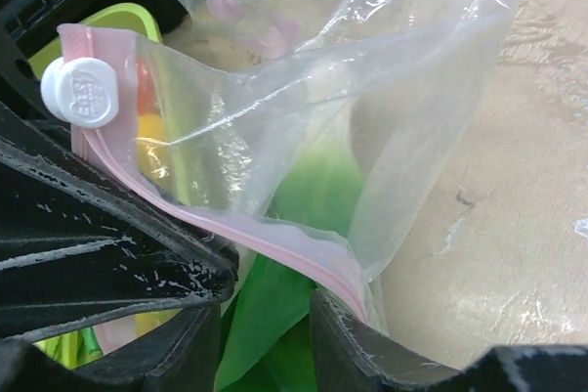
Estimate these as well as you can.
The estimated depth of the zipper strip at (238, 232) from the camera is 12.0 centimetres.
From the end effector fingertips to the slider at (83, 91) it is 8.7 centimetres.
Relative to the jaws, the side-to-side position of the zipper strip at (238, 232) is 0.6 centimetres left.
